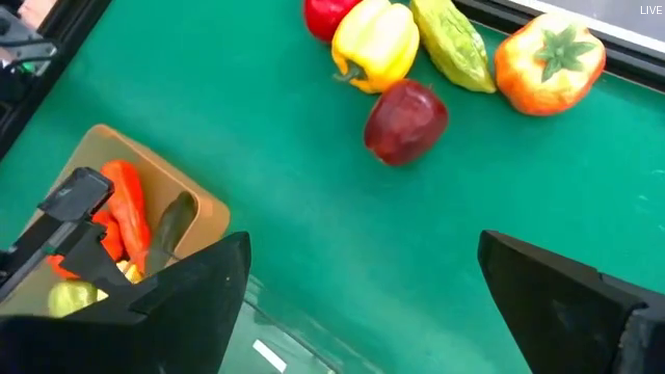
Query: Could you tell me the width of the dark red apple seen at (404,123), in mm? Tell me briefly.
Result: The dark red apple seen at (404,123) measures 73 mm across.
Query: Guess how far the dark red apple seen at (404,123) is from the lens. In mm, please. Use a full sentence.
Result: The camera depth at the dark red apple seen at (404,123) is 291 mm.
